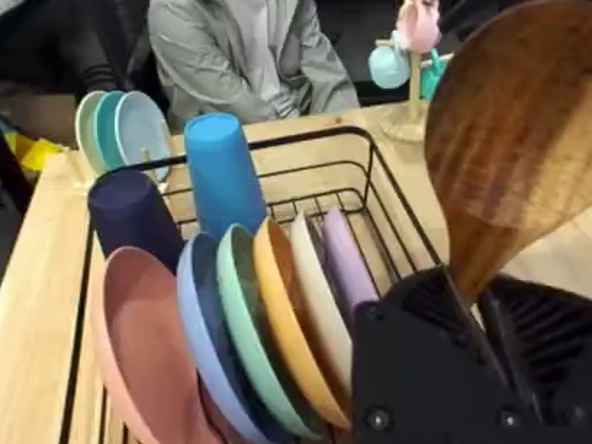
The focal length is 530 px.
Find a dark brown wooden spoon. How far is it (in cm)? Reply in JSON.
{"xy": [536, 118], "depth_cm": 16.9}
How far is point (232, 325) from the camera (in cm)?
33.4
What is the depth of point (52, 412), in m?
0.467
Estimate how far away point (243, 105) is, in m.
1.211
